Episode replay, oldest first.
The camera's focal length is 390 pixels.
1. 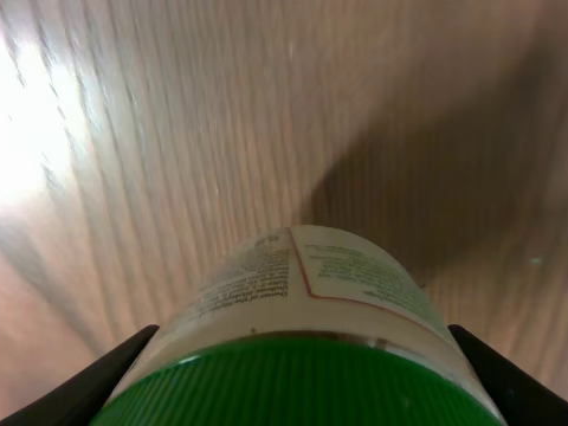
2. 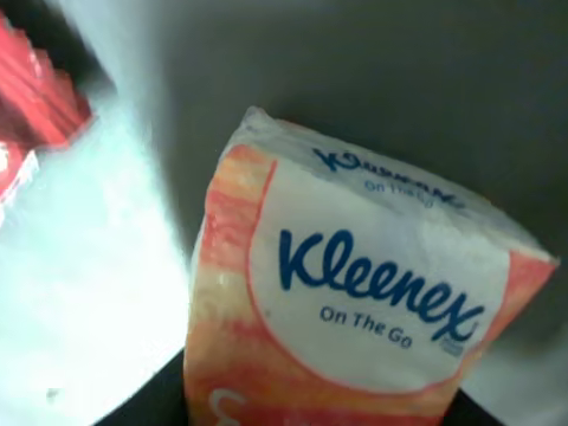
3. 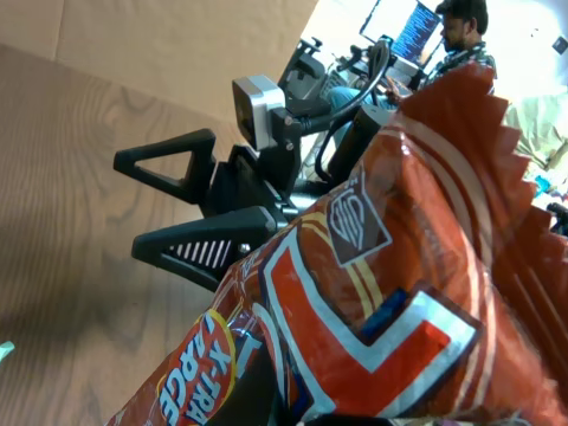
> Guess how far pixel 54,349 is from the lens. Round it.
Approx. 34 centimeters.
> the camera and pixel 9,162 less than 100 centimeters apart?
Yes.
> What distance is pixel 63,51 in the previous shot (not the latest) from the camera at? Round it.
Approx. 7 centimeters.
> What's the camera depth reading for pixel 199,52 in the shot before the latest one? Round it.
Approx. 7 centimeters.
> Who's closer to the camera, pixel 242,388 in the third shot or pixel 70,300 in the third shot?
Pixel 242,388 in the third shot.
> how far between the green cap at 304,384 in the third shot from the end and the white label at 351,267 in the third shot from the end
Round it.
Approx. 4 centimeters.
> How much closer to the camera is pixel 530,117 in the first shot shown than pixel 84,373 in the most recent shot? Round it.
18 centimeters.
